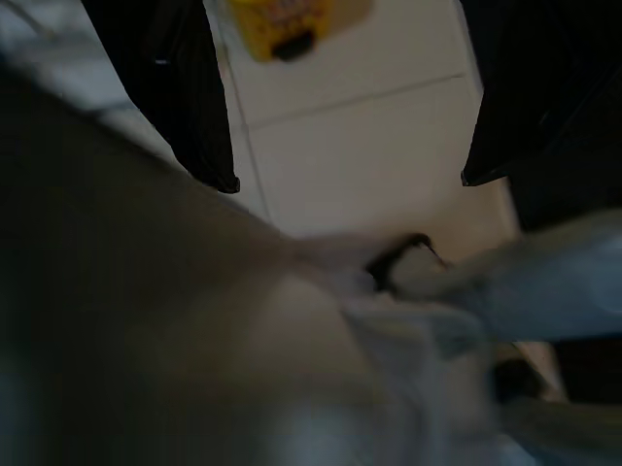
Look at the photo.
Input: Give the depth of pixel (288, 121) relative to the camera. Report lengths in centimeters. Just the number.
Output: 84.7
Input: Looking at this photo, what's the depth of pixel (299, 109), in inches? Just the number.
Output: 33.4
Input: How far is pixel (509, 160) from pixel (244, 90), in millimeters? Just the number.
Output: 831
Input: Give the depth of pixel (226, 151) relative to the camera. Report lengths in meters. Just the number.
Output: 0.108
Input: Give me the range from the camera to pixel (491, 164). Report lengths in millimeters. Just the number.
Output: 99
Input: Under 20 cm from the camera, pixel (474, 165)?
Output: Yes.
